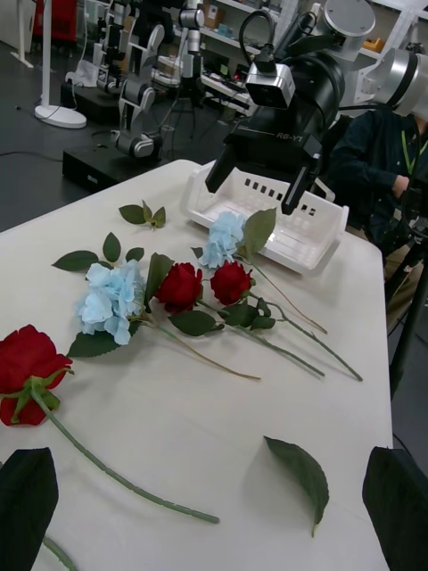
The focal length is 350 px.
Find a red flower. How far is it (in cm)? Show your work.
Location: (182, 286)
Opposite edges: (167, 311), (194, 268)
Apparent span = sqrt((194 - 167)^2 + (311 - 268)^2) = 51 px
Actual span ≈ 8.4 cm
Distance = focal length * actual span / apparent span = 350 * 8.4 / 51 = 57.6 cm
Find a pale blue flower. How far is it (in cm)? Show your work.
Location: (223, 238)
Opposite edges: (215, 267), (233, 213)
Apparent span = sqrt((233 - 215)^2 + (267 - 213)^2) = 57 px
Actual span ≈ 11.5 cm
Distance = focal length * actual span / apparent span = 350 * 11.5 / 57 = 70.6 cm
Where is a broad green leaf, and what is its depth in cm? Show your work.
Location: (79, 260)
Opposite edges: (57, 261), (98, 261)
Apparent span = 98 - 57 = 41 px
Actual span ≈ 6.7 cm
Distance = focal length * actual span / apparent span = 350 * 6.7 / 41 = 57.2 cm
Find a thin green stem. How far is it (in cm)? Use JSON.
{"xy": [35, 393], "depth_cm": 37.3}
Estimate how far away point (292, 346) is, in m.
0.61
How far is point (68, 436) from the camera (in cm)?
37.4
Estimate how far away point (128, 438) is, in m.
0.40
